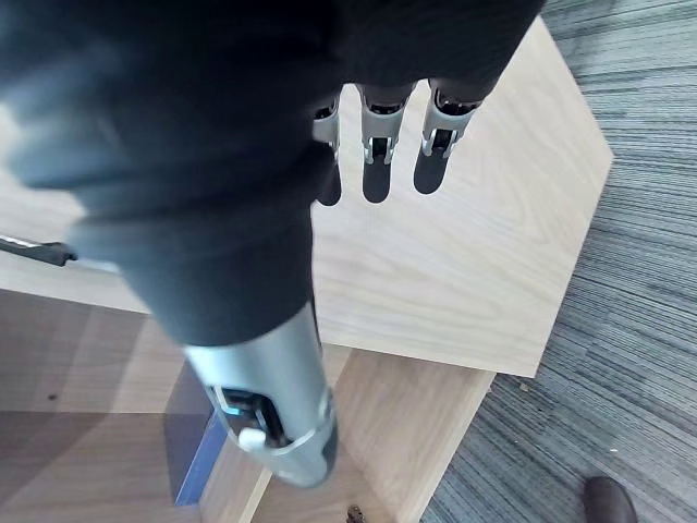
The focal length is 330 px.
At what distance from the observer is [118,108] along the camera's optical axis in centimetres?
3.6

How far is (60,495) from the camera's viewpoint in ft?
1.543

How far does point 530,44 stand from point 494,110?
0.321 ft

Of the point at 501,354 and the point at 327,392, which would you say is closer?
the point at 327,392

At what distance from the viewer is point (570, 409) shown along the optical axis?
0.580 metres

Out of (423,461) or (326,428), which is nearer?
(326,428)

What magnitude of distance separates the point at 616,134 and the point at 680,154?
11.3 centimetres

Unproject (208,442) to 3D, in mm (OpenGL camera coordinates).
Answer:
(-204, -270, -530)

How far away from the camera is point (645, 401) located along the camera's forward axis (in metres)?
0.508

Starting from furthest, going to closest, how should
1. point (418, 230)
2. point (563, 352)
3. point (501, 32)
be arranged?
point (563, 352) → point (418, 230) → point (501, 32)

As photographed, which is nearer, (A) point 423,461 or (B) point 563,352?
(B) point 563,352

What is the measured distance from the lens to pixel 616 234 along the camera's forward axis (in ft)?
1.946

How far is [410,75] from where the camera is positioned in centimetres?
6.9

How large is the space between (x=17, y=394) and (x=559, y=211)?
0.946 metres

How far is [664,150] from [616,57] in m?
0.244

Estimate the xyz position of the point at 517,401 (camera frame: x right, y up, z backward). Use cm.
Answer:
(35.1, -25.0, -64.6)

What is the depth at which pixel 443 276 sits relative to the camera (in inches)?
15.78

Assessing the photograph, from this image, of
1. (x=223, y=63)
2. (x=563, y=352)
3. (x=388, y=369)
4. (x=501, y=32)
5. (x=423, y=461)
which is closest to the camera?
(x=223, y=63)

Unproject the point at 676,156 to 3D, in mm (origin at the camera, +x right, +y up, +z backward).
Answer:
(575, 197, -552)

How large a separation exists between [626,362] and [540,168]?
352 millimetres

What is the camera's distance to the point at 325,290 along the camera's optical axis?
314mm

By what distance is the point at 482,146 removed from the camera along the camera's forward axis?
392mm

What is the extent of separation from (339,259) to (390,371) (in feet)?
1.887
